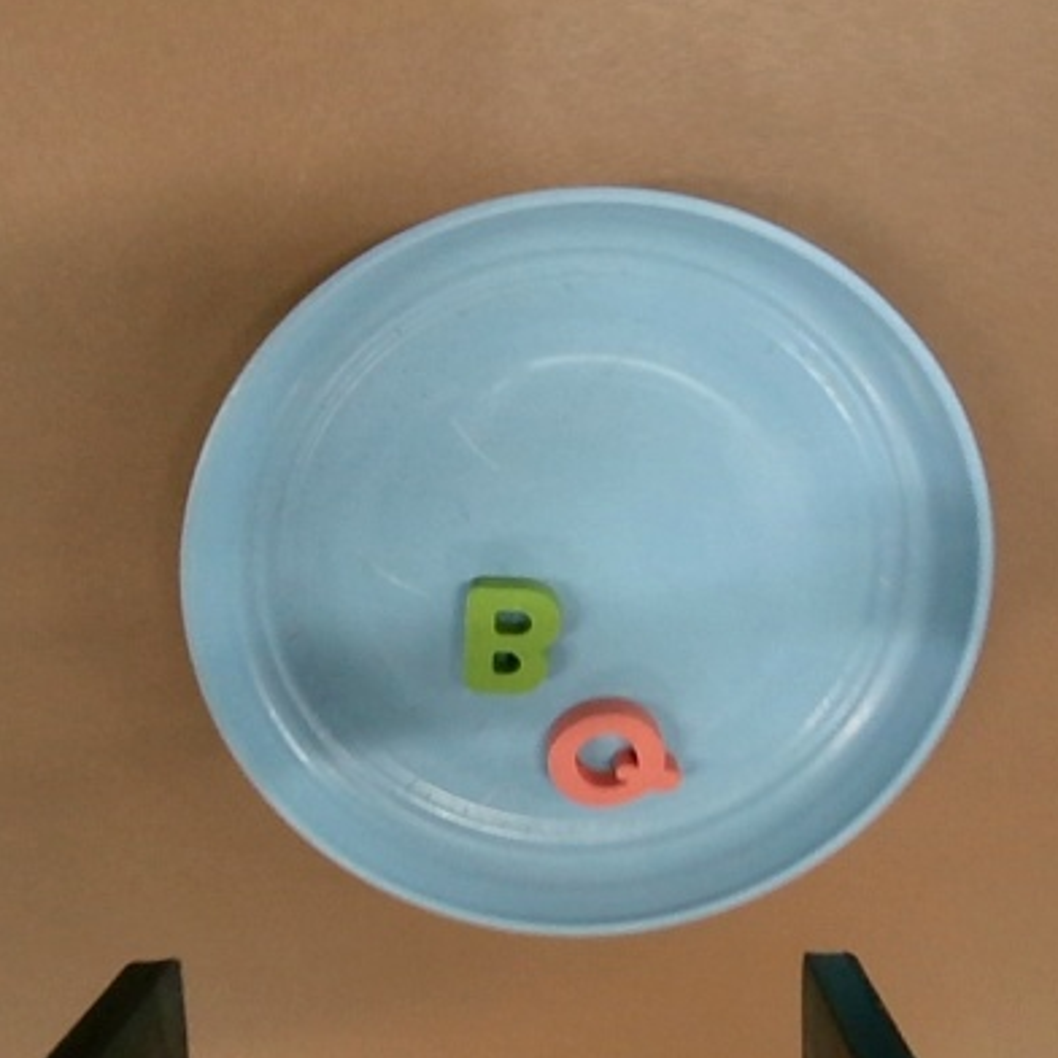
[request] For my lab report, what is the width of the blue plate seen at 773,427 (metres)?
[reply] My estimate is 0.194 metres.
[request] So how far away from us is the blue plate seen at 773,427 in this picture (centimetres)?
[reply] About 26.0 centimetres from the camera.
